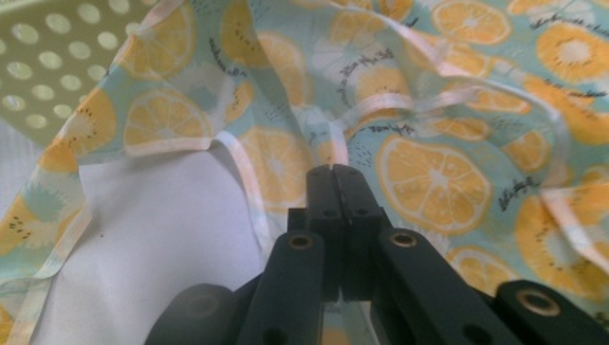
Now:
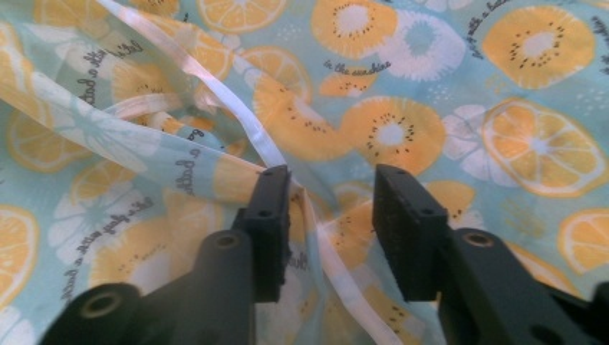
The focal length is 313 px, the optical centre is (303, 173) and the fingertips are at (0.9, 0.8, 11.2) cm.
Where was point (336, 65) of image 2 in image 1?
[555, 84]
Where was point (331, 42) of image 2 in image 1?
[552, 66]
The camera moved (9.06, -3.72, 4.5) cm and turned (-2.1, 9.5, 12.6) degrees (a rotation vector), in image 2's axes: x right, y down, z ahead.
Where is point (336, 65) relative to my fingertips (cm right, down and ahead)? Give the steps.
Same point in image 1: (555, 84)
Lens distortion: small
Corrected for the turn = (555, 84) rotated by (2.1, -9.5, -12.6) degrees = (459, 38)
Shift in x = 459 - 336 = 123 px
Pixels from centre = 459 - 303 = 156 px
Depth = (focal length · move right - pixels from centre · move ahead) / shift = (313 · 9.06 - 156 · 4.5) / 123 = (2835.78 - 702) / 123 = 2133.78 / 123 = 17.3 cm
Right of the camera = (x - centre x) · depth / focal length = (336 - 303) · 17.3 / 313 = 1.8 cm
Down from the camera = (y - centre y) · depth / focal length = (65 - 173) · 17.3 / 313 = -6.0 cm
Offset = (right, down, depth) - fingertips = (1.8, -6.0, 17.3) - (0.9, 0.8, 11.2) = (0.9, -6.8, 6.1) cm
Is that point where the fingertips would close? no
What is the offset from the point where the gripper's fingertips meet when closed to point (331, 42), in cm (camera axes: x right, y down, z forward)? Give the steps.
Same point in image 1: (552, 66)
Lens distortion: small
Corrected for the turn = (552, 66) rotated by (2.1, -9.5, -12.6) degrees = (453, 22)
Shift in x = 453 - 331 = 122 px
Pixels from centre = 453 - 303 = 150 px
Depth = (focal length · move right - pixels from centre · move ahead) / shift = (313 · 9.06 - 150 · 4.5) / 122 = (2835.78 - 675) / 122 = 2160.78 / 122 = 17.7 cm
Right of the camera = (x - centre x) · depth / focal length = (331 - 303) · 17.7 / 313 = 1.6 cm
Down from the camera = (y - centre y) · depth / focal length = (42 - 173) · 17.7 / 313 = -7.4 cm
Offset = (right, down, depth) - fingertips = (1.6, -7.4, 17.7) - (0.9, 0.8, 11.2) = (0.7, -8.2, 6.5) cm
Is that point where the fingertips would close? no
